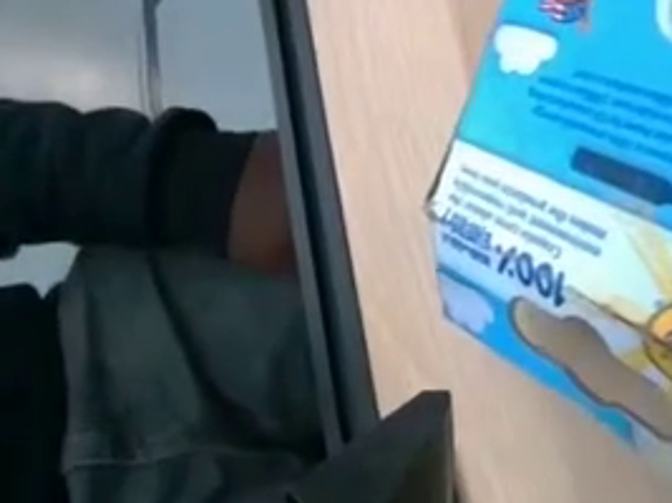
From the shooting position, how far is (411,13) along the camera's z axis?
18.3 cm

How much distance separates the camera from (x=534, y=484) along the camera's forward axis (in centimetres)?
13.2

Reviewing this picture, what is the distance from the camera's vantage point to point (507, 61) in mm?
116

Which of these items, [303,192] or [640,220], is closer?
[640,220]

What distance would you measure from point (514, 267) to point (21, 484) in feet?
1.664

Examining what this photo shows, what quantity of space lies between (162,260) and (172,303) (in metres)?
0.035

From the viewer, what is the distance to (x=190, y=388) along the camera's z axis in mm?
579

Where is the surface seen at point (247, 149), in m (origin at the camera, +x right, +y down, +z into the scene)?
(-0.054, -0.067, 0.565)

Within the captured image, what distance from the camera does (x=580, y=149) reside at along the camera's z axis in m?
0.101

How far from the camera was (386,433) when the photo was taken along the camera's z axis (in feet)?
0.297

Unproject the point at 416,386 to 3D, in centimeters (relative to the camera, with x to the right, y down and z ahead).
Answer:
(1.6, 2.7, 16.2)

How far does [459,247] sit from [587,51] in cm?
3.3

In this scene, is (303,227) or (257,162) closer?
(303,227)

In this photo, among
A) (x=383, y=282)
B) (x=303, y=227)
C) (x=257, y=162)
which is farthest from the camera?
(x=257, y=162)

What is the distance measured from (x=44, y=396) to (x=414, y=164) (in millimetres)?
464

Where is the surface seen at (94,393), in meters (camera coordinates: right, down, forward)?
(-0.154, 0.094, 0.579)

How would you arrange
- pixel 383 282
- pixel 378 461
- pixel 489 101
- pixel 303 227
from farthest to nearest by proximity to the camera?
pixel 303 227 > pixel 383 282 > pixel 489 101 > pixel 378 461

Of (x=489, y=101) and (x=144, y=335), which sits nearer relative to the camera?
(x=489, y=101)

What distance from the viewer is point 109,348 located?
59.7 cm

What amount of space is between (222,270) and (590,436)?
0.492 m

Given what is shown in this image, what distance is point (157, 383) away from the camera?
1.907ft

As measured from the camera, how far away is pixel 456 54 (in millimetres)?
168

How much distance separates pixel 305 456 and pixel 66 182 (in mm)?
241
